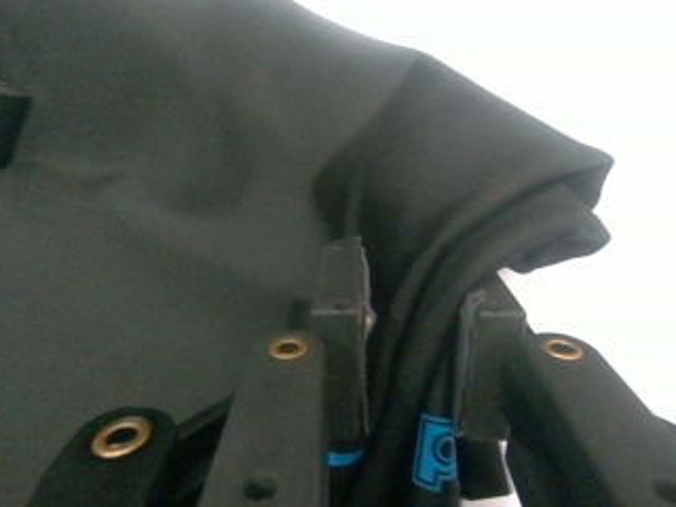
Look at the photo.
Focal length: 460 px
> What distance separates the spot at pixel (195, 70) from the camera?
13.9 cm
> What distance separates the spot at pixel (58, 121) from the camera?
15.7 cm
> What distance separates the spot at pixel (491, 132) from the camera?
9.6 cm
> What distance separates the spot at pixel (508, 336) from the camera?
7.0 cm
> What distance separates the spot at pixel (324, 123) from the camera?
12.2 cm
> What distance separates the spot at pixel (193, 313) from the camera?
12.1 cm
